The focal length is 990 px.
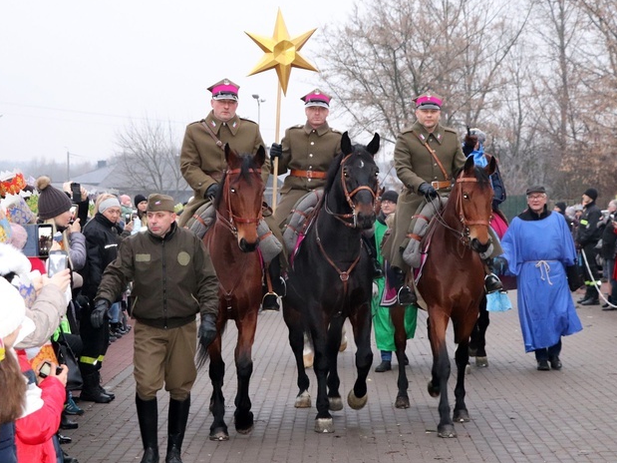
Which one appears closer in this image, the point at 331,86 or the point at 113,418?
the point at 113,418

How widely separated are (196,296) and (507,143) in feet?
127

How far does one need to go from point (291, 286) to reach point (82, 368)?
8.99 ft

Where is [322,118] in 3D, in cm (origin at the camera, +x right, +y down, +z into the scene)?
(15, -121, 1058)

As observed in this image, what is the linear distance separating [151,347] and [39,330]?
2.62 metres

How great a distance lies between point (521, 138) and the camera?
151 feet

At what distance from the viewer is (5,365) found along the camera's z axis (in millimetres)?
4238

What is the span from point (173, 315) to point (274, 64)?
15.6 feet

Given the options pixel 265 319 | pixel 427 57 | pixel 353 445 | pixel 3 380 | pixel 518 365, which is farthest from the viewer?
pixel 427 57

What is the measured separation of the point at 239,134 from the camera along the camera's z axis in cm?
1013

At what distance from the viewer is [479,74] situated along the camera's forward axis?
1576 inches

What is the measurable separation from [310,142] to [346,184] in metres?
1.79

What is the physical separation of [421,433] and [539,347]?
4.19 meters

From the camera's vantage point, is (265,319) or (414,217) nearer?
(414,217)

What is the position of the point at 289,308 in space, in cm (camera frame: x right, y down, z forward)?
(-20, 81, 1032)

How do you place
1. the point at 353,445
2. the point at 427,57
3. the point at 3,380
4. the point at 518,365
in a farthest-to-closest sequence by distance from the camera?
the point at 427,57
the point at 518,365
the point at 353,445
the point at 3,380

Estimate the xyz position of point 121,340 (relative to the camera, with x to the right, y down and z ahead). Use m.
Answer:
(-3.23, 1.88, 17.09)

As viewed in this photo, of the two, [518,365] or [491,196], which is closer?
[491,196]

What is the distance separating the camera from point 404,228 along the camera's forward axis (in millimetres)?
10415

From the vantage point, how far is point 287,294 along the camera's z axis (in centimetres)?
997

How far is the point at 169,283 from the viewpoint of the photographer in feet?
25.7

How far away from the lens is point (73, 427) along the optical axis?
31.5 feet

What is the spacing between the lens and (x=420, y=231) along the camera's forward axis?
10130 millimetres
